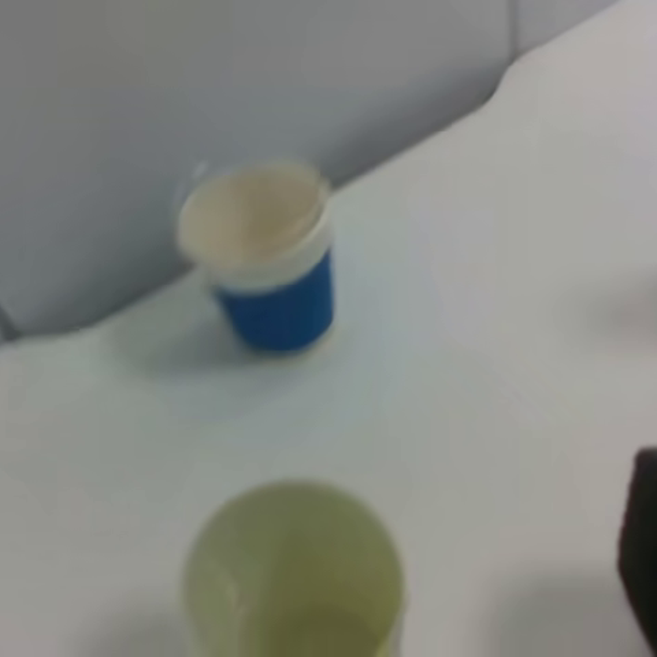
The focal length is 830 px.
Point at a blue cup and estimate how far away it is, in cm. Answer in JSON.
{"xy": [252, 225], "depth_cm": 44.4}
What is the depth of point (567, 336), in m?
0.42
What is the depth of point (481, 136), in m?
0.56
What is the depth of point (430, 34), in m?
0.56
